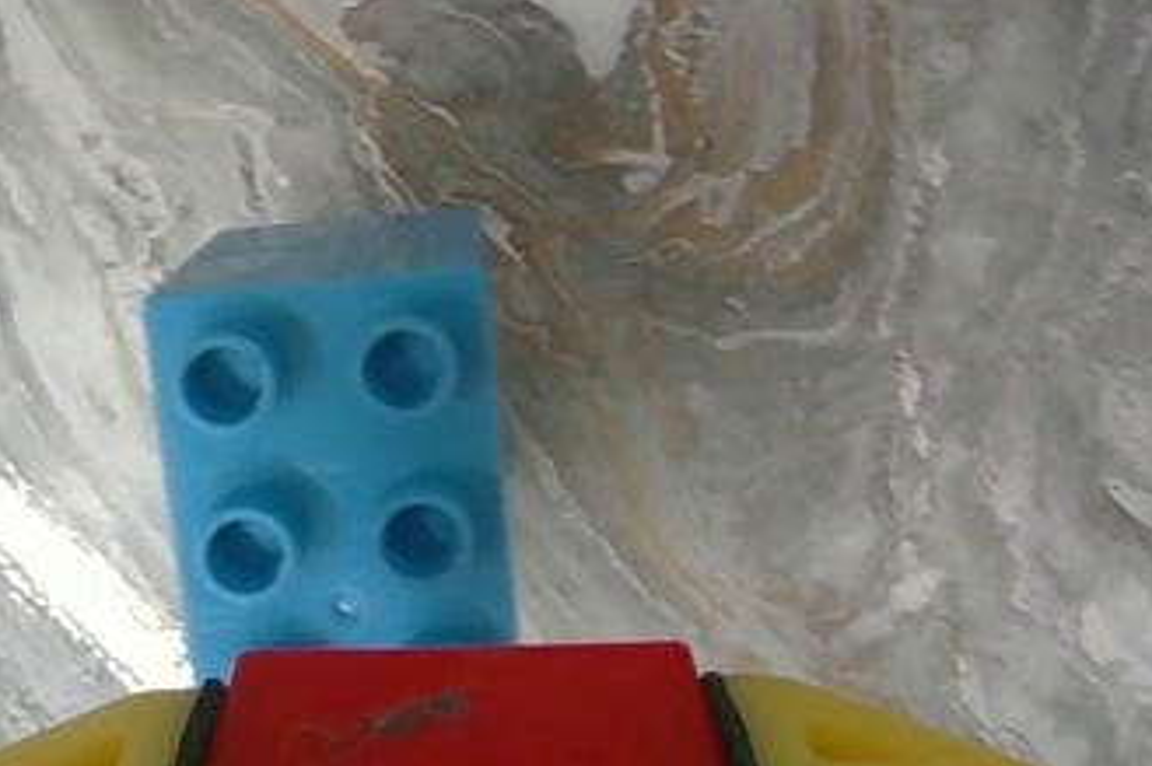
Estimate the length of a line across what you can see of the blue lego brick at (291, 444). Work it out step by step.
Actual size: about 3.1 cm
Edges: (165, 460), (498, 419)
Size in the image = sqrt((498 - 165)^2 + (460 - 419)^2) = 336 px
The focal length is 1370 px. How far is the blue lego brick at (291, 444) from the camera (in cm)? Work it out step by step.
Distance from the camera = focal length * actual size / size in the image = 1370 * 3.1 / 336 = 12.6 cm
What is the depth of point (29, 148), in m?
0.201
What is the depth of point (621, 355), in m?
0.204
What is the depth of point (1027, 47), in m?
0.196
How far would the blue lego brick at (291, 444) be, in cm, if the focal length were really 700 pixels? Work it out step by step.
Distance from the camera = focal length * actual size / size in the image = 700 * 3.1 / 336 = 6.5 cm
